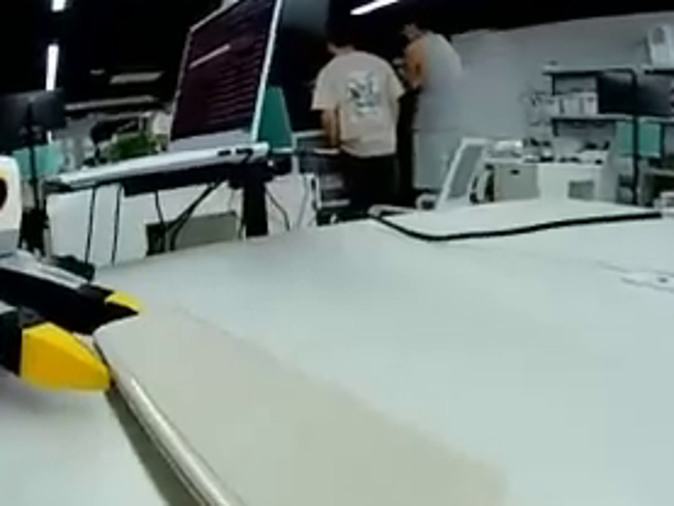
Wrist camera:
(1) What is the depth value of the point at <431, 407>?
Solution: 20.8 centimeters
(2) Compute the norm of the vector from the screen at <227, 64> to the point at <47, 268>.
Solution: 49.7 centimeters
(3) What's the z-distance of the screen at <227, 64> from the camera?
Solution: 69.7 centimeters
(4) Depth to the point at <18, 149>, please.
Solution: 324.3 centimeters
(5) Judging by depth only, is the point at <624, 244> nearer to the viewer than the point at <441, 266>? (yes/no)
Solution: no
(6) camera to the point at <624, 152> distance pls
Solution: 339.1 centimeters
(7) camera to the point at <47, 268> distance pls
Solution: 28.9 centimeters
